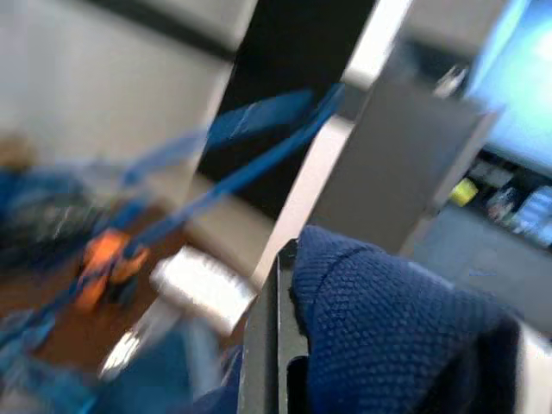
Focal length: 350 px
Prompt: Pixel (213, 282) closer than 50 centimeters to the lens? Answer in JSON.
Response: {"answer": false}

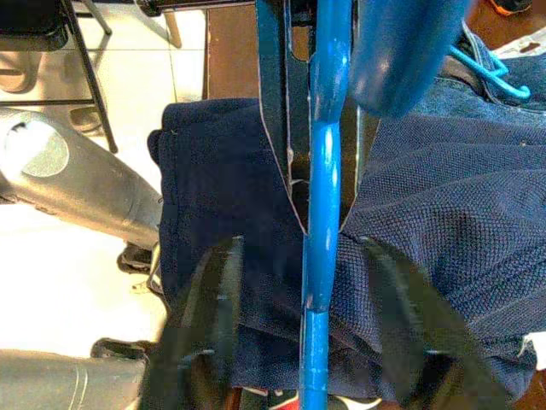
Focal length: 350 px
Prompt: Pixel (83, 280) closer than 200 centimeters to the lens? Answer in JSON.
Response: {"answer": true}

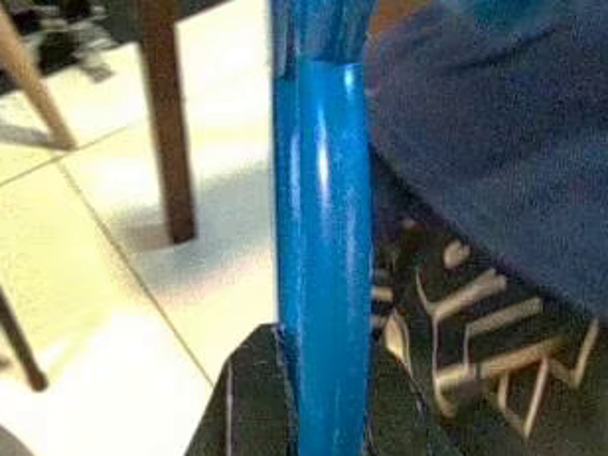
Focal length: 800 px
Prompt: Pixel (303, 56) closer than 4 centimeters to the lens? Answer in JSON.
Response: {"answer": false}

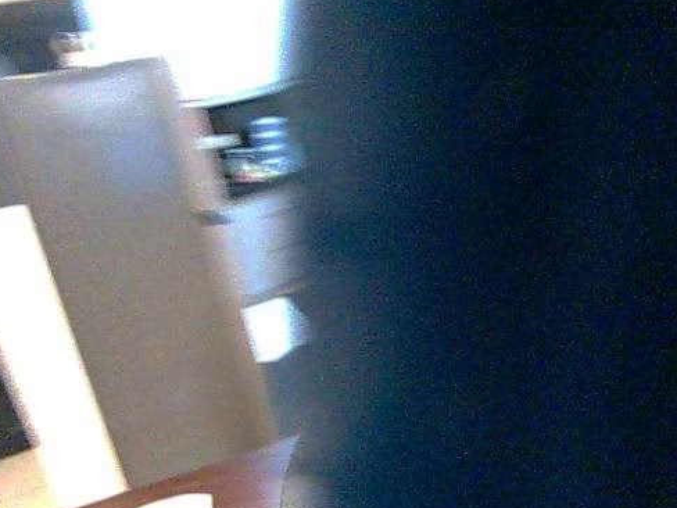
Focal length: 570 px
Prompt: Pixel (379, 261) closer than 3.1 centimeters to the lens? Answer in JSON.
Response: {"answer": false}

